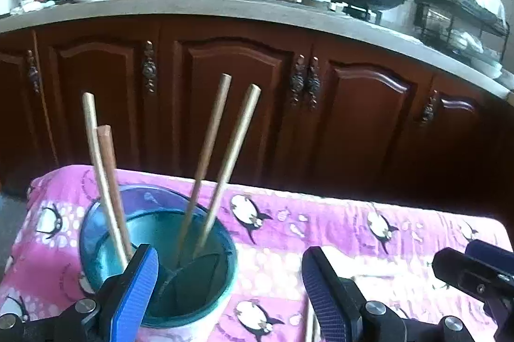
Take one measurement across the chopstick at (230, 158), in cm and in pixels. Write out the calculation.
Real size: about 15.2 cm
Opposite edges: (197, 256), (255, 85)
Size in pixels = sqrt((255 - 197)^2 + (256 - 85)^2) = 181 px
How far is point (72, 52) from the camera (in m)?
0.675
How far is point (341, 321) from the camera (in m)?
0.075
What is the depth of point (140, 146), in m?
0.869
